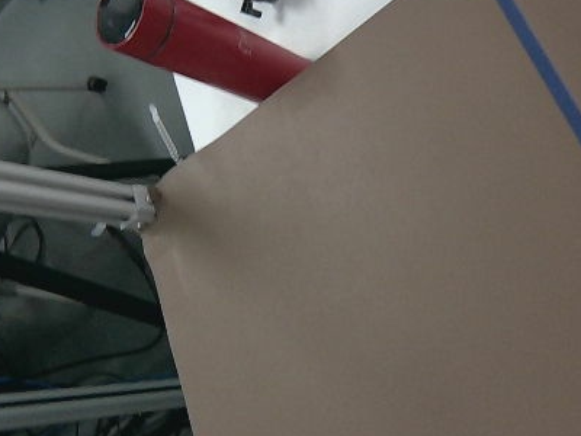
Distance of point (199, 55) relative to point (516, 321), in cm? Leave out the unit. 30.4
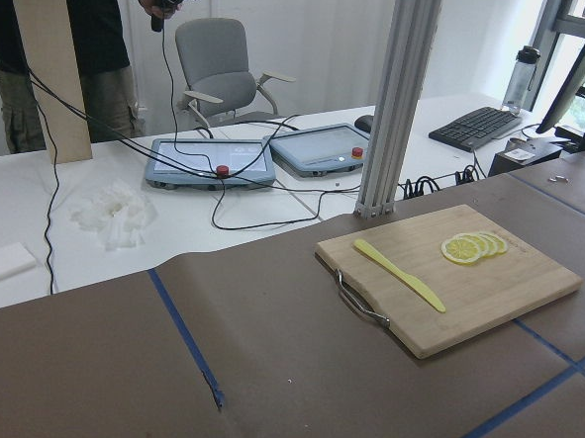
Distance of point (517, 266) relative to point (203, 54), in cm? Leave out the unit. 178.8
